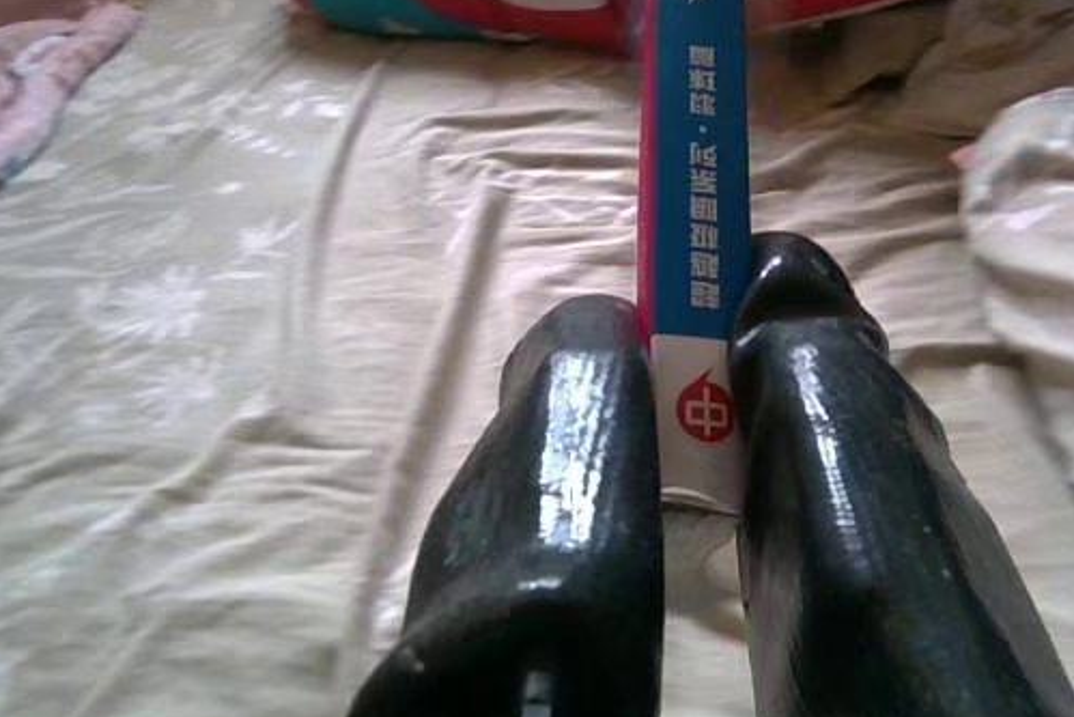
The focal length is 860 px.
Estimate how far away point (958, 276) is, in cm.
62.2
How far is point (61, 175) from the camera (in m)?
0.843
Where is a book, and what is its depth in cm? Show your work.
Pixel: (696, 93)
Edge pixels: (642, 163), (747, 163)
Size in the image = 747 - 642 = 105 px
True size: about 1.2 cm
Distance = focal length * true size / size in the image = 860 * 1.2 / 105 = 9.8 cm
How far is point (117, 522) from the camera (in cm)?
51.3
